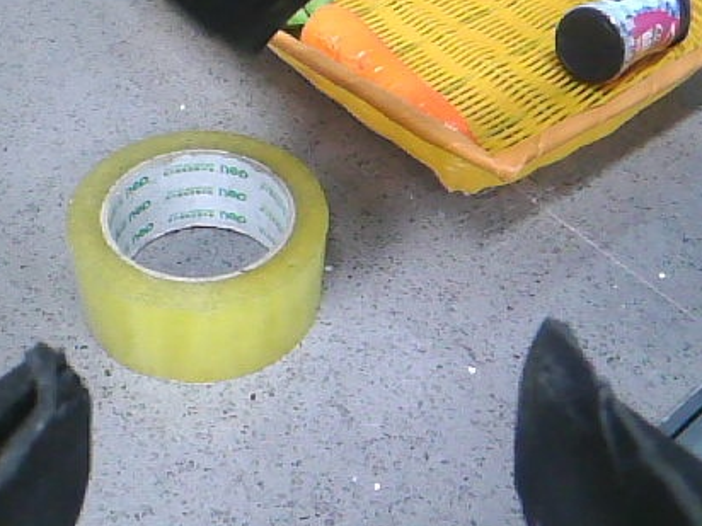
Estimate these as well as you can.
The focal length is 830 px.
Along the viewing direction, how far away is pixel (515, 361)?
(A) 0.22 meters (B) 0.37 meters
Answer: (B)
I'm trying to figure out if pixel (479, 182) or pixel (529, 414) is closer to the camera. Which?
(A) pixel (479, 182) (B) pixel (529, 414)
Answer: (B)
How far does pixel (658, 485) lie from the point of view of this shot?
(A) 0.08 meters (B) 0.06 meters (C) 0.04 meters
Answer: (A)
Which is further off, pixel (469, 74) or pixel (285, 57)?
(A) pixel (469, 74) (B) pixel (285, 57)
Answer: (A)
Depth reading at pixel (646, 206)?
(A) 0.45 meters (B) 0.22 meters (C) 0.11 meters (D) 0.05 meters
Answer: (A)
